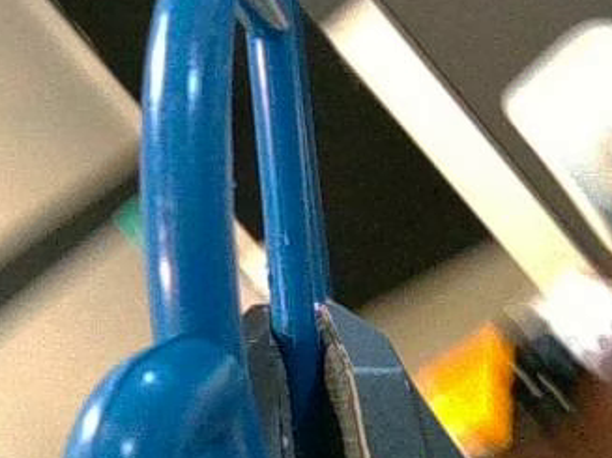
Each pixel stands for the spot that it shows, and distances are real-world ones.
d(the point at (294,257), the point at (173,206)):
39 mm
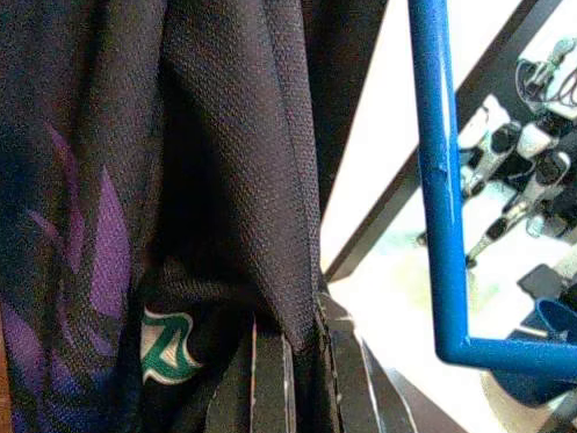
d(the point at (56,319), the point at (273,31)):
71 mm
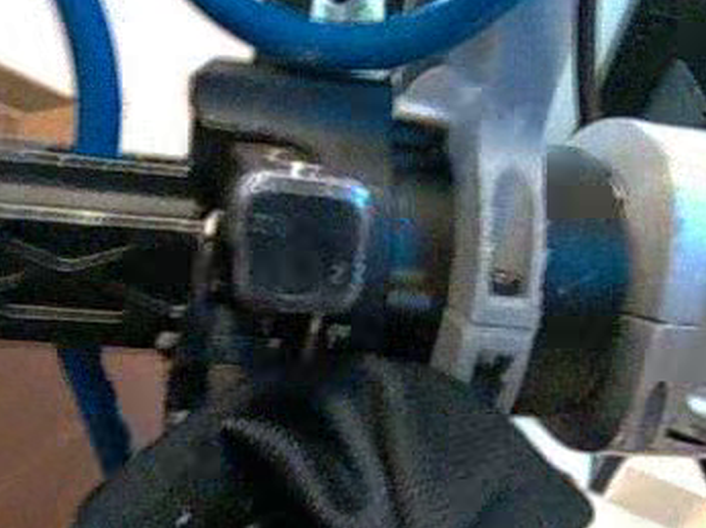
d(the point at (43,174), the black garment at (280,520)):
57 mm
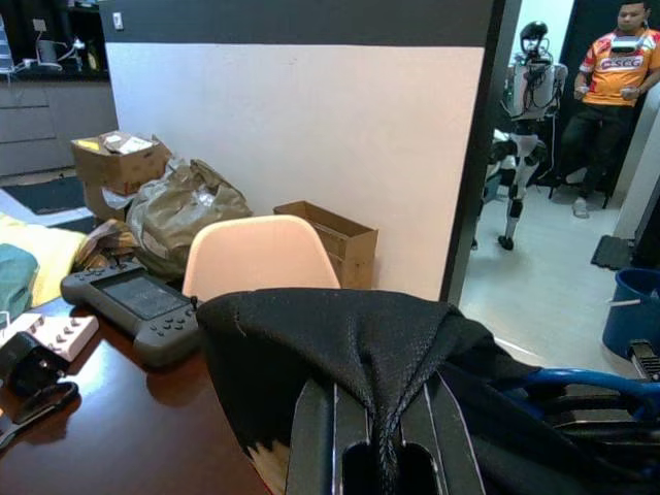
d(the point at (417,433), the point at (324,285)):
741 mm
